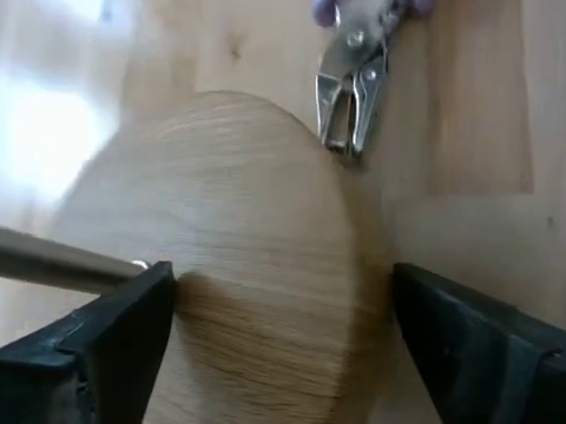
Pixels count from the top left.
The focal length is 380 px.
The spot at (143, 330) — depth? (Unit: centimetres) About 8.1 centimetres
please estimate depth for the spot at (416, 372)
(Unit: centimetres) About 12.7 centimetres
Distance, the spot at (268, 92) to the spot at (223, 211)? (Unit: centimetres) About 7.8 centimetres
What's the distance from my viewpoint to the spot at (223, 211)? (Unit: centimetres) About 10.8 centimetres
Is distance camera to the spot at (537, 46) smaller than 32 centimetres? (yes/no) Yes
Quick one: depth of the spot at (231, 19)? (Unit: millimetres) About 181 millimetres
